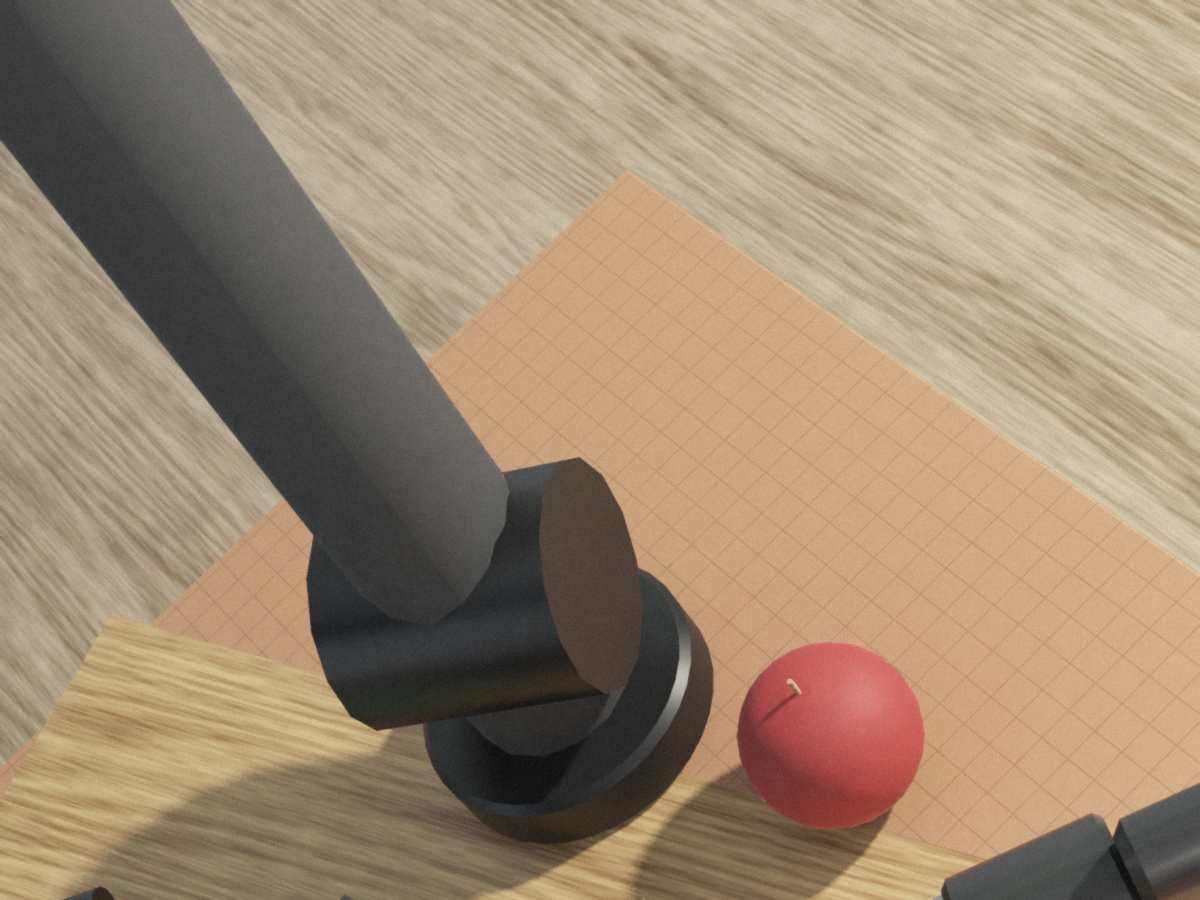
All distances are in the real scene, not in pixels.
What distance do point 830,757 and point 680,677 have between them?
0.392 feet

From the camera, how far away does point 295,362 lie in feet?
3.771

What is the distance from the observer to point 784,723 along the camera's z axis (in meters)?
1.245

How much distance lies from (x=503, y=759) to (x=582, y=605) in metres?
0.116

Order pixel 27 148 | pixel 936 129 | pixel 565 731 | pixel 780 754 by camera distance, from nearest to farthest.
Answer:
pixel 27 148
pixel 780 754
pixel 565 731
pixel 936 129

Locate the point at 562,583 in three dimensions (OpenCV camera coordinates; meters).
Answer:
(-0.016, 0.058, 1.257)

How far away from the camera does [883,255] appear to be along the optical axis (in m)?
2.314

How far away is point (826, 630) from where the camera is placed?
4.456 ft

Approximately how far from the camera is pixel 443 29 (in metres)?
2.712

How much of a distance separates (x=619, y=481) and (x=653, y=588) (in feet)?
0.358

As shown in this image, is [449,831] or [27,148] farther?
[449,831]

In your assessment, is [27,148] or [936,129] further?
[936,129]

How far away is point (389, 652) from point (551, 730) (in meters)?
0.097

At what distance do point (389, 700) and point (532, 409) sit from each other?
10.74 inches

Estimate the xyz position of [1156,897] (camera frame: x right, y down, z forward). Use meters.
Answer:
(0.185, 0.148, 0.965)

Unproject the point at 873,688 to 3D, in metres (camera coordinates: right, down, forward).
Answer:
(0.117, 0.102, 1.247)

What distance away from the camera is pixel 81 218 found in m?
1.095

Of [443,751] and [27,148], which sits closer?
[27,148]

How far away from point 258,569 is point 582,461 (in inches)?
11.91

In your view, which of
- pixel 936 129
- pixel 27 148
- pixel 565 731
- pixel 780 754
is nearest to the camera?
pixel 27 148

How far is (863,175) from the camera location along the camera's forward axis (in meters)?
2.373

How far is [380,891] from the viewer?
138.4 centimetres

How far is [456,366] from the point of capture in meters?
1.564
